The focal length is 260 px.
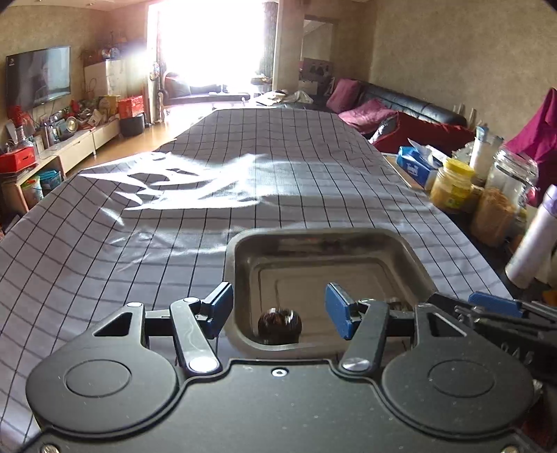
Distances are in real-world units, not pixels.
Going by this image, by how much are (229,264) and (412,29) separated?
3.009 metres

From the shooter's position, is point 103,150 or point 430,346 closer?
point 430,346

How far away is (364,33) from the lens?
2.956 m

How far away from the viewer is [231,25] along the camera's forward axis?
10.922ft

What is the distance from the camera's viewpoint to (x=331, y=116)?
0.796 m

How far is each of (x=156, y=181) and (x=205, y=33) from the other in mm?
4366

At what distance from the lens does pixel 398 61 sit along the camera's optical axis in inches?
90.81

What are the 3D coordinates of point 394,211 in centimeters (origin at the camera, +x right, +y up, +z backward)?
(22.1, 3.0, -47.5)

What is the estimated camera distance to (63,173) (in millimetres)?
2028

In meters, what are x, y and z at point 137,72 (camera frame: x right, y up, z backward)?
(-2.312, 2.482, -3.171)

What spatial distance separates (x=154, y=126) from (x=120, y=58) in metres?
1.409

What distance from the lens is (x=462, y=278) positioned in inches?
13.28

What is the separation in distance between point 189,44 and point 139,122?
1689 millimetres

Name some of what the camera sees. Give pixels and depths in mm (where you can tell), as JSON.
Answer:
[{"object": "metal tray", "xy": [313, 235], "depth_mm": 356}, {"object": "white bottle", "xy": [532, 237]}, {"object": "checked cloth", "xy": [243, 167], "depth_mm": 566}, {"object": "dark round fruit", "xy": [279, 322], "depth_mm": 241}]

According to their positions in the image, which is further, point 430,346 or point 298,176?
point 298,176

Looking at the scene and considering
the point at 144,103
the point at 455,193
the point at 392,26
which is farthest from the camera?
the point at 144,103

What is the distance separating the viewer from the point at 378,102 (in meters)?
2.387

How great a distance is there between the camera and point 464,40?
123.6 cm
